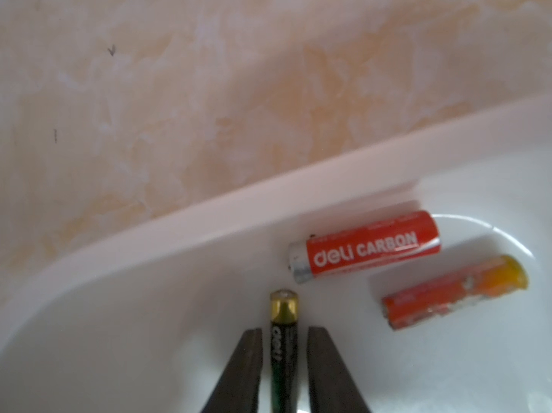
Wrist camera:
What does the red battery @ 394,240 measure lengthwise? A rough figure will do. Use a full sentence. In the real world, the longest dimension of the red battery @ 394,240 is about 5 centimetres.
Can you measure the black-gold battery @ 284,299 to the red battery @ 394,240? A rough figure will do. Use a full sentence. The segment joining the black-gold battery @ 284,299 and the red battery @ 394,240 has a length of 4 centimetres.
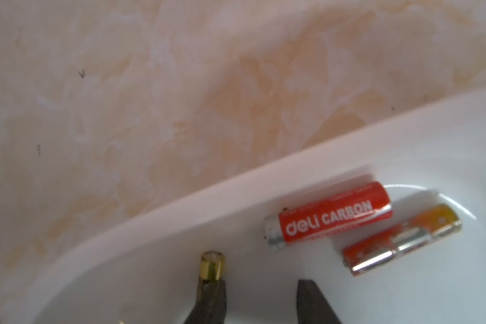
What does the orange battery @ 437,222 measure lengthwise? A rough figure will do. Use a full sentence. In the real world, the longest dimension of the orange battery @ 437,222 is about 5 centimetres.
Can you measure the black-gold battery @ 211,266 to the red battery @ 360,206? A rough figure will do. Use a full sentence. The segment joining the black-gold battery @ 211,266 and the red battery @ 360,206 has a length of 7 centimetres.
